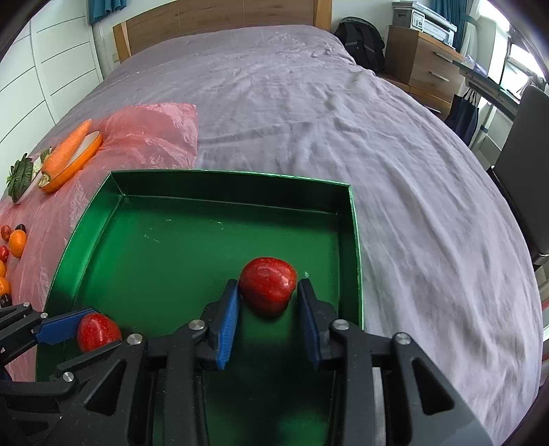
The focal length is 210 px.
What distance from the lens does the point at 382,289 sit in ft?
0.412

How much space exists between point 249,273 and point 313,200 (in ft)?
0.265

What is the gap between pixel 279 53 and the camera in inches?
23.90

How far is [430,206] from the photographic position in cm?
16.2

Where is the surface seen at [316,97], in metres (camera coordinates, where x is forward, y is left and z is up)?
(0.318, -0.086, 0.237)

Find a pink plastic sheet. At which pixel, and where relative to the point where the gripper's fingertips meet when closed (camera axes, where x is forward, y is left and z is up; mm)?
[151,137], offset (93, 150, 155)

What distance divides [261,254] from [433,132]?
36.1cm

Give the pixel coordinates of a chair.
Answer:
[528,165]

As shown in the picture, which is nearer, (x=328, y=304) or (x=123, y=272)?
(x=328, y=304)

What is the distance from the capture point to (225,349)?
0.075 m

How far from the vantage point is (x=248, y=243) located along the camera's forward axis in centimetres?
15.5

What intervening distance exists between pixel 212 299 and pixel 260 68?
1.930 feet

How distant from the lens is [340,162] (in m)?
0.202

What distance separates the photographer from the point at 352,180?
18.6 cm

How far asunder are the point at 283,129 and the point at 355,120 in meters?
0.114

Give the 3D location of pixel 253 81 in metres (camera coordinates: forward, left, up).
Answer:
(0.380, 0.033, 0.324)

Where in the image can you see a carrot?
(67, 151)

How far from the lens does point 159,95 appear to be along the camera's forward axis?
38.4cm

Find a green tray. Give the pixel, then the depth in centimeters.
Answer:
[206,178], 15.9 centimeters

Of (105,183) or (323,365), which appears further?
(105,183)

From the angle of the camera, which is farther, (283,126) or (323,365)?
(283,126)
